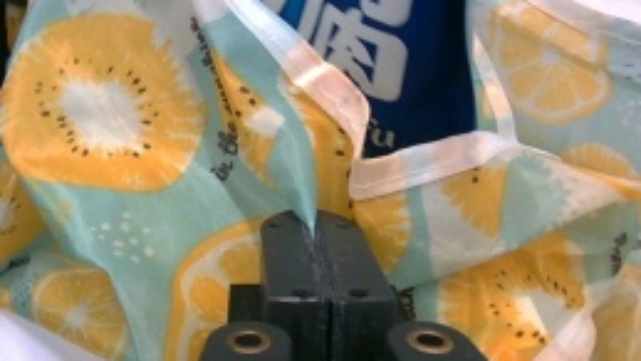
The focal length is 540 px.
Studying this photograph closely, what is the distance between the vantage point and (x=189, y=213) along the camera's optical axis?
0.431ft

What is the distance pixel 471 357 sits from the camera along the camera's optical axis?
2.68 inches

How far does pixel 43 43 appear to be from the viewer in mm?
150

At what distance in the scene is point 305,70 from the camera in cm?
11.4

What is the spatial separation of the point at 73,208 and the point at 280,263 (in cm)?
7.4

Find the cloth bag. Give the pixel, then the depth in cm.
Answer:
(144,119), 14.5 cm

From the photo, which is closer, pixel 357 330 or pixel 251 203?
pixel 357 330

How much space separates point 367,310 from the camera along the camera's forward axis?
0.08 m

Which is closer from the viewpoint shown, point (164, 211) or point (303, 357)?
point (303, 357)

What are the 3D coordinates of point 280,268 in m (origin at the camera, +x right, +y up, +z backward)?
(-0.007, -0.015, -0.088)

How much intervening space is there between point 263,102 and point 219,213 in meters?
0.03

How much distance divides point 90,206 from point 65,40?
0.05 meters

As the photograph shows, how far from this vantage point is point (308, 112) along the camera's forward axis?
11.4cm

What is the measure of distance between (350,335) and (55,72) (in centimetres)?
11.9

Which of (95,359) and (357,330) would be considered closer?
(357,330)

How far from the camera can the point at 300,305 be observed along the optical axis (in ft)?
0.26

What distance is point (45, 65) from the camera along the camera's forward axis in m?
0.15

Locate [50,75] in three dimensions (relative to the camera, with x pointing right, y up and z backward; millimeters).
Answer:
(-77, 30, -148)
